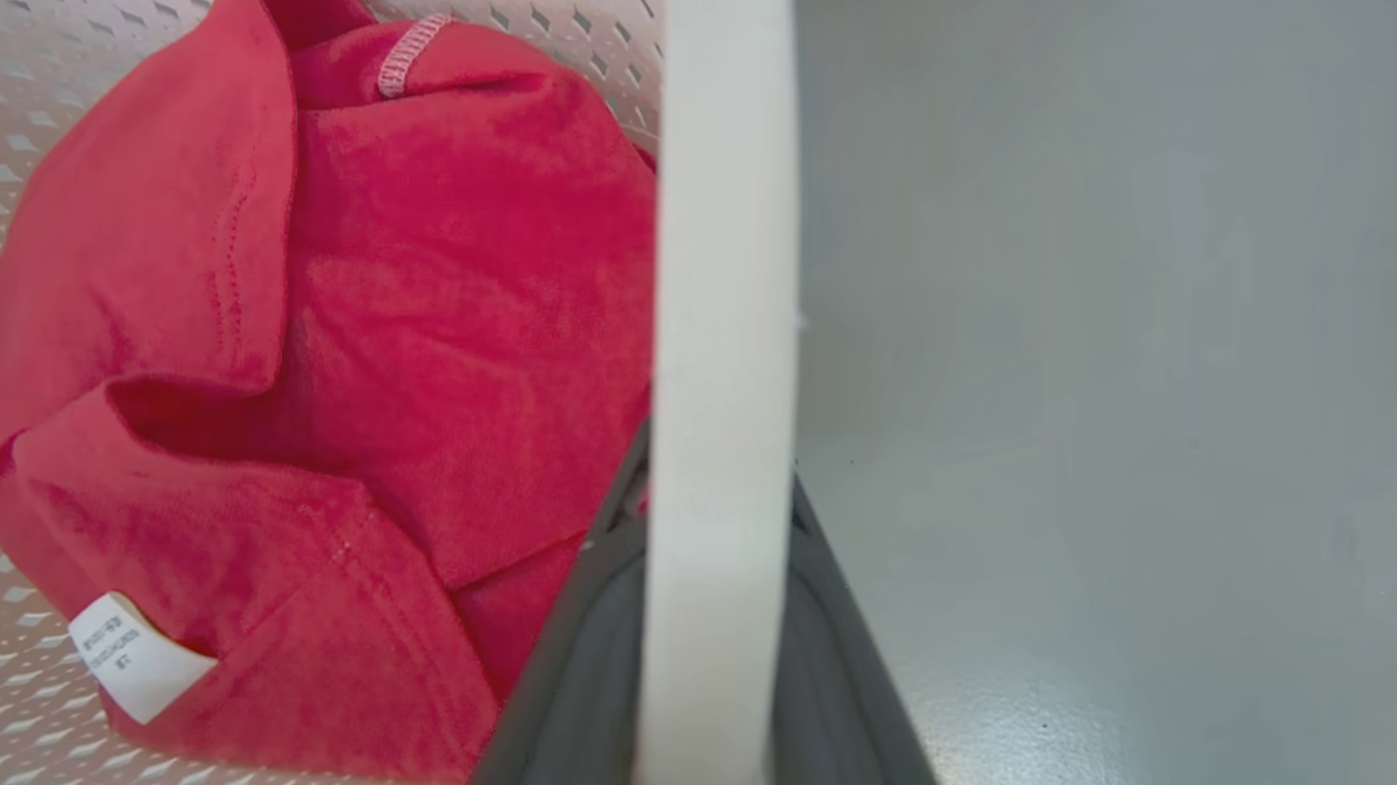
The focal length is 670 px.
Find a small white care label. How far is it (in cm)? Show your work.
Position in the image: (145, 668)
Opposite edges: (89, 605), (179, 695)
Size in the image = sqrt((179 - 89)**2 + (695 - 605)**2) = 127 px
True size ~ 3.0 cm
Distance from the camera = focal length * true size / size in the image = 670 * 3.0 / 127 = 15.8 cm
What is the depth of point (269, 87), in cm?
15.3
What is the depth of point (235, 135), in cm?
15.4
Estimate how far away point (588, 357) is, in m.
0.166
